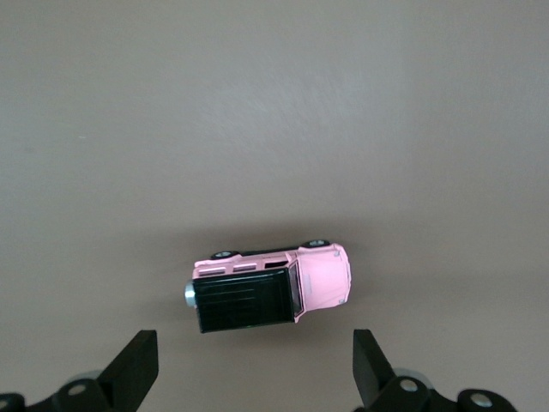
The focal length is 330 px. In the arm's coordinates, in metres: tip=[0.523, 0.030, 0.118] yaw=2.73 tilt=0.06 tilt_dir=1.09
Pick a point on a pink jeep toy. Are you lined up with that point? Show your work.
Pink jeep toy: pixel (246, 289)
Where the gripper would land: (263, 278)
Offset right in the image: about -0.013 m
Offset up in the image: about -0.008 m
Image right, in the arm's axes = (cos(yaw), sin(yaw)) = (cos(2.73), sin(2.73)) = (-0.916, 0.400)
Image up, in the arm's axes = (-sin(yaw), cos(yaw)) = (-0.400, -0.916)
Move = offset right * image right + offset up * image up = -0.013 * (-0.916, 0.400) + (-0.008) * (-0.400, -0.916) = (0.015, 0.002) m
Goal = tip + move = (0.523, 0.030) + (0.015, 0.002) = (0.538, 0.032) m
Distance to move = sqrt(0.015^2 + 0.002^2) = 0.015 m
Lined up (within 0.02 m)? 0.015 < 0.02, so yes
